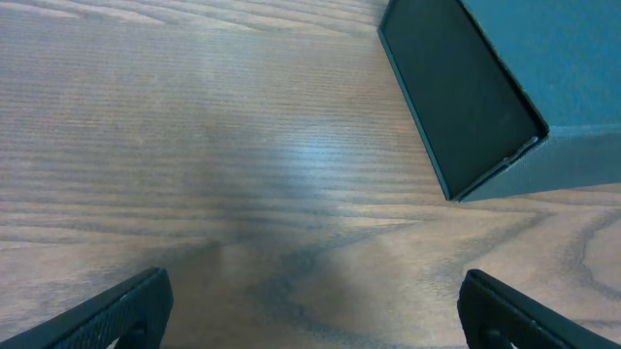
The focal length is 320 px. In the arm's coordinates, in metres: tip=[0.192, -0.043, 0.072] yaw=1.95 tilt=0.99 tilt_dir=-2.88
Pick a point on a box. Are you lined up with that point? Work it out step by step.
Box: pixel (507, 64)
Spot straight below the gripper: (280, 316)
Gap right in the picture ≈ 0.106 m
Gap up in the picture ≈ 0.117 m
Picture right, in the arm's axes = (cos(yaw), sin(yaw)) = (cos(1.95), sin(1.95)) = (-0.370, 0.929)
Picture up, in the arm's axes = (-sin(yaw), cos(yaw)) = (-0.929, -0.370)
Move = gap right × picture right + gap up × picture up = 0.106 × (-0.370, 0.929) + 0.117 × (-0.929, -0.370) = (-0.148, 0.055) m
New position = tip + move = (0.192, -0.043) + (-0.148, 0.055) = (0.044, 0.012) m
Distance to move = √((-0.148)² + 0.055²) = 0.158 m
Lined up (within 0.02 m)? 0.158 ≥ 0.02, so no
